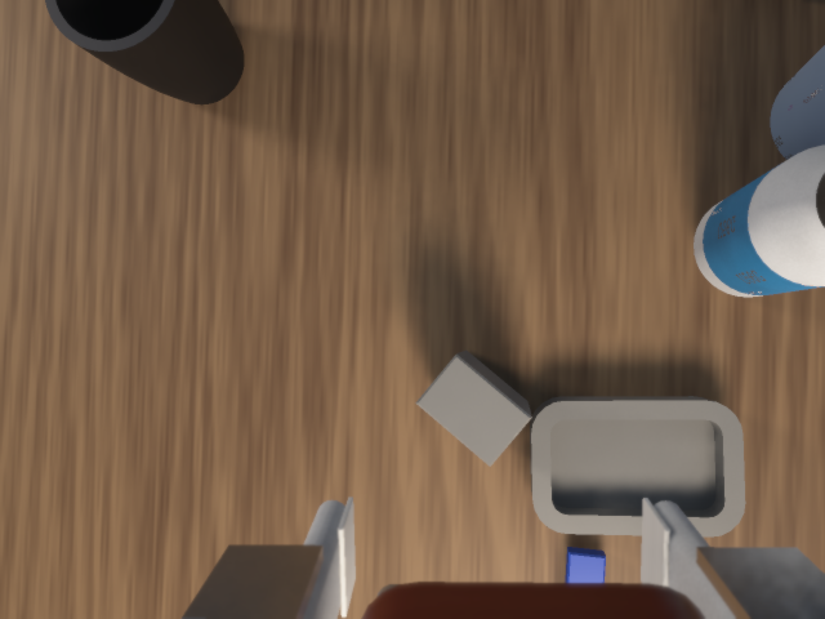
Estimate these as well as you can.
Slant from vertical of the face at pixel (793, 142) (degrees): 2 degrees
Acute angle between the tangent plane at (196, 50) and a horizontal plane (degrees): 88 degrees
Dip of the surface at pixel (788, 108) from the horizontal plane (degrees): 88 degrees
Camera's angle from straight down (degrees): 8 degrees
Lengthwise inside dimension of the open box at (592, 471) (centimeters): 7 cm
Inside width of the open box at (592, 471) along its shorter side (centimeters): 4 cm
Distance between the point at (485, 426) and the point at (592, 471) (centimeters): 8 cm
